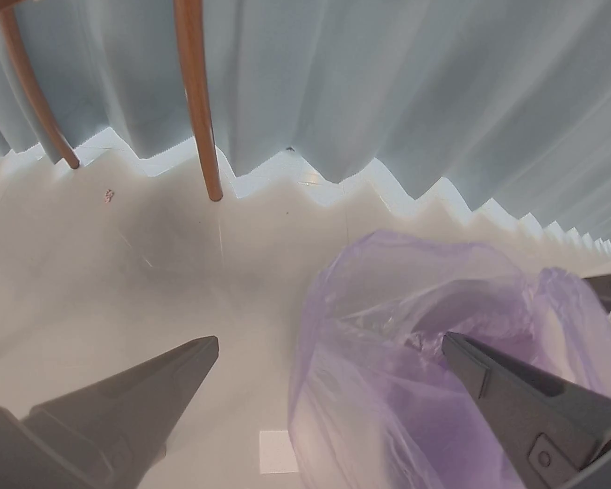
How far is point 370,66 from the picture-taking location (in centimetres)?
26.4

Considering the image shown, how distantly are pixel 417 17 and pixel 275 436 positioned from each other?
1.957ft

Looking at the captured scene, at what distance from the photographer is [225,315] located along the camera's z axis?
374 mm

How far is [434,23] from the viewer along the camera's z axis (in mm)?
219

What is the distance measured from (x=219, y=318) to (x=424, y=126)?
50.4cm

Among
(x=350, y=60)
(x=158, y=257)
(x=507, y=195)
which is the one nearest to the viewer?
(x=350, y=60)

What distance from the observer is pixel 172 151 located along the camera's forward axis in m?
0.483

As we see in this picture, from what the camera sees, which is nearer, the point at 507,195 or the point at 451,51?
the point at 451,51

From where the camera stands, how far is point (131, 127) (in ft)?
1.170

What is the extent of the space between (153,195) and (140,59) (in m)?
0.250

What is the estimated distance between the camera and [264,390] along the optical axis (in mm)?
343

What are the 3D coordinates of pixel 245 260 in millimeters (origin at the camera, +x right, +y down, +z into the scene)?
(-104, 28, 417)

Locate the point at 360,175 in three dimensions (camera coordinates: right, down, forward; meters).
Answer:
(0.130, -0.165, 0.555)

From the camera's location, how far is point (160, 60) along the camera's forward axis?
0.300m

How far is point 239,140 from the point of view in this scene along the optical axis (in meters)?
0.369

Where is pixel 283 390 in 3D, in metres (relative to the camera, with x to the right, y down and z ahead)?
(-0.037, 0.227, 0.349)

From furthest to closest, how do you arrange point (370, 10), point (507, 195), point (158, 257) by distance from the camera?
1. point (507, 195)
2. point (158, 257)
3. point (370, 10)

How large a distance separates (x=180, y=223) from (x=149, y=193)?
0.103 m

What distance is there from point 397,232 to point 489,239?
35.4cm

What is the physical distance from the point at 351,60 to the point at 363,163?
8.79 inches

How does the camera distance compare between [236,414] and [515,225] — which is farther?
[515,225]

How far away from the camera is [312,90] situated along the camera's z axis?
1.194 ft
